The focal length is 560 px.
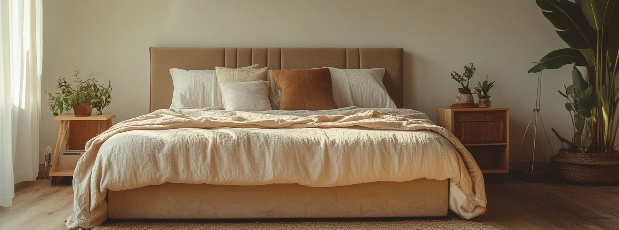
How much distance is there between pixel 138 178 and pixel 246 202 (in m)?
0.53

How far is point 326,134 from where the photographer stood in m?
2.79

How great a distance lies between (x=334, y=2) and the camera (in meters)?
4.66

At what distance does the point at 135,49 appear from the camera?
4.43m

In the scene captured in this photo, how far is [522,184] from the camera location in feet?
13.6

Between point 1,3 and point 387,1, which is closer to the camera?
point 1,3

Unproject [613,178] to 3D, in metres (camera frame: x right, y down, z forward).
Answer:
(2.15, 0.46, 4.17)

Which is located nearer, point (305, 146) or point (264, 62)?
point (305, 146)

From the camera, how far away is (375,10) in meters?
4.71

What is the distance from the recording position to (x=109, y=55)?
439cm

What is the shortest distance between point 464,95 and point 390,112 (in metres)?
0.81

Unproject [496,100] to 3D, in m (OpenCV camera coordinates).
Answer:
(1.55, -0.12, 4.84)

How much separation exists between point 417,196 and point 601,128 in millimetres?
2125

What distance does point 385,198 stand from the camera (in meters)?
2.82

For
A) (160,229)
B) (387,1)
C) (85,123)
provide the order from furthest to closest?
1. (387,1)
2. (85,123)
3. (160,229)

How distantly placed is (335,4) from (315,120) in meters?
1.89

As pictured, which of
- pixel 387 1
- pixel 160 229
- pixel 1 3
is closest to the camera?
pixel 160 229

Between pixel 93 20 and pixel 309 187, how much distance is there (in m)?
2.60

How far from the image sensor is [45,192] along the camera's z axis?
351 cm

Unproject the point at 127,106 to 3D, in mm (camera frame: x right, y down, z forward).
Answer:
(-1488, -71, 4454)

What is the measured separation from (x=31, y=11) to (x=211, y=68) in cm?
137

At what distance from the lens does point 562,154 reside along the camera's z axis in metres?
4.30
